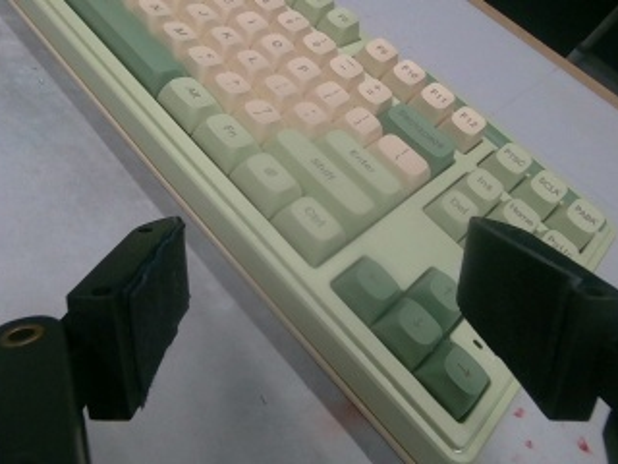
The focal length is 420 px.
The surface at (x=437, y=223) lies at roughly 0.170 m from the camera.
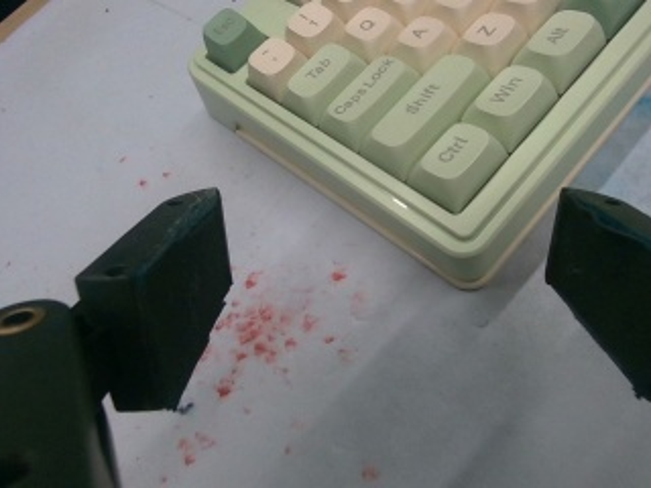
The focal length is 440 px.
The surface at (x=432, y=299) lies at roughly 0.128 m from the camera.
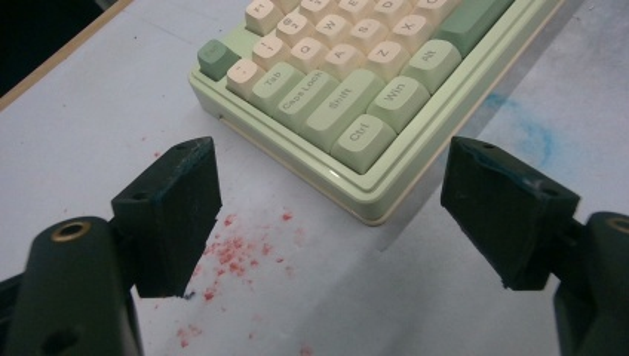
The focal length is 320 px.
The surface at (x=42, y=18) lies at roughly 1.253 m from the camera.
